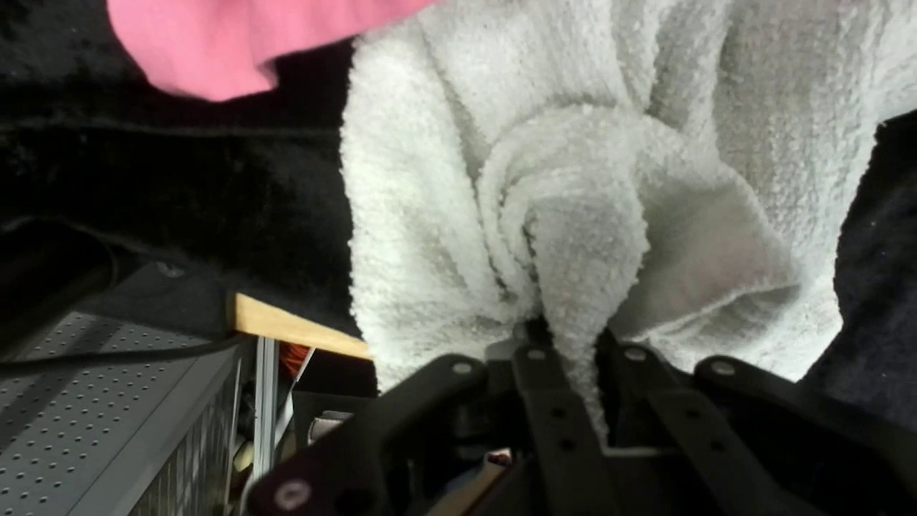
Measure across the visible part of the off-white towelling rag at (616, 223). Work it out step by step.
Actual span ≈ 12.7 cm
Edge pixels: (354, 223), (842, 223)
Span in pixels = 842 - 354 = 488 px
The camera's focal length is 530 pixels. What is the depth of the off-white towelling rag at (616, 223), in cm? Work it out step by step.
Distance = focal length · actual span / span in pixels = 530 · 12.7 / 488 = 13.8 cm
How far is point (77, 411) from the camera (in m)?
0.810
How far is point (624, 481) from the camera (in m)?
0.088
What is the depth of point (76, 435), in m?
0.782
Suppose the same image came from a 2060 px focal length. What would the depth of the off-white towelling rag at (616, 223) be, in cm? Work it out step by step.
Distance = focal length · actual span / span in pixels = 2060 · 12.7 / 488 = 53.6 cm
